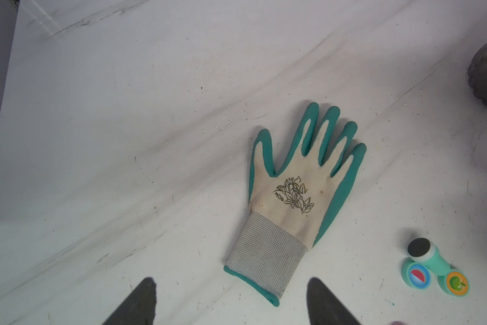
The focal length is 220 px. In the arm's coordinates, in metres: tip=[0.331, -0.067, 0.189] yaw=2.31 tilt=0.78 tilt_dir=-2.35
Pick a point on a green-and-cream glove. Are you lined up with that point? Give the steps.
Green-and-cream glove: pixel (292, 189)
Spot straight below the gripper: (241, 260)
Gap right in the image ~ 0.062 m
Gap up in the image ~ 0.075 m
Image right, in the arm's axes = (cos(yaw), sin(yaw)) = (cos(2.31), sin(2.31)) = (-0.674, 0.739)
Image up, in the arm's axes = (-sin(yaw), cos(yaw)) = (-0.739, -0.674)
Move = gap right * image right + gap up * image up = 0.062 * (-0.674, 0.739) + 0.075 * (-0.739, -0.674) = (-0.097, -0.005) m
New position = tip + move = (0.331, -0.067) + (-0.097, -0.005) = (0.234, -0.072) m
Distance to move = sqrt((-0.097)**2 + (-0.005)**2) = 0.097 m
Lined up (within 0.02 m)? 0.097 >= 0.02, so no
